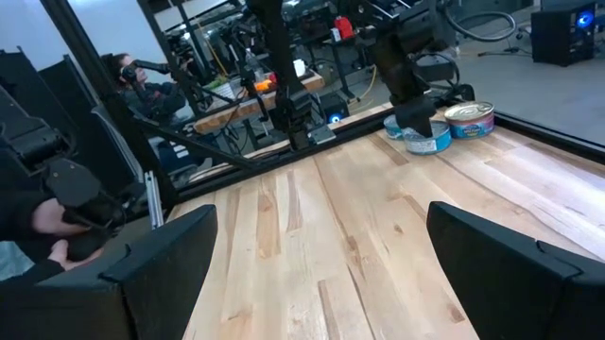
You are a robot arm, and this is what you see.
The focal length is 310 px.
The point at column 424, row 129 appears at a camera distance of 55.0 cm.
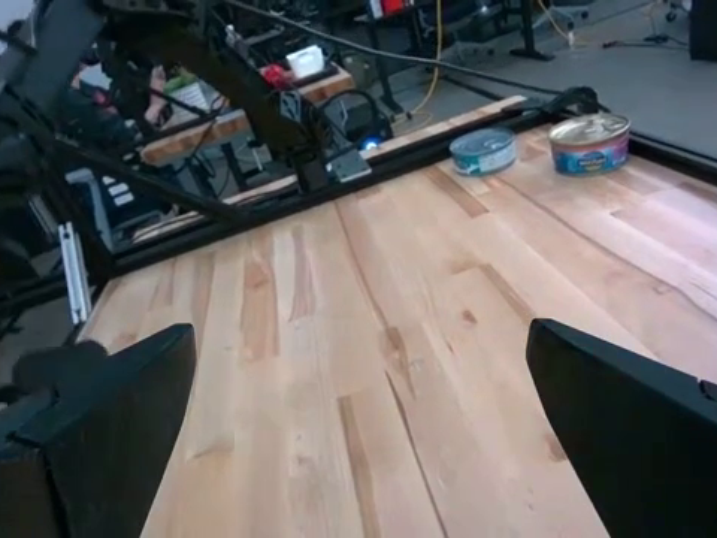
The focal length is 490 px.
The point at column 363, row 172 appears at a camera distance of 74.6 cm.
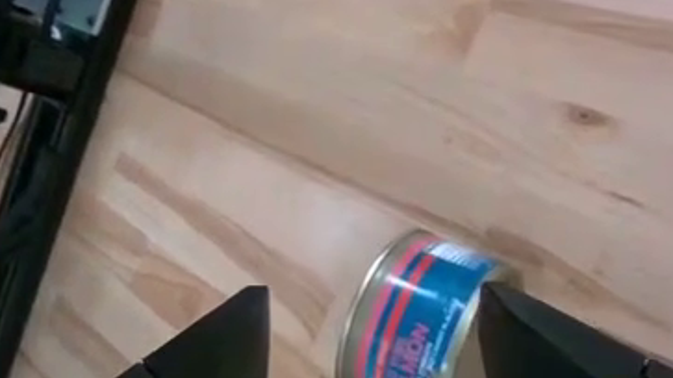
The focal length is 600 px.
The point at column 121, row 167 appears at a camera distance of 46.9 cm.
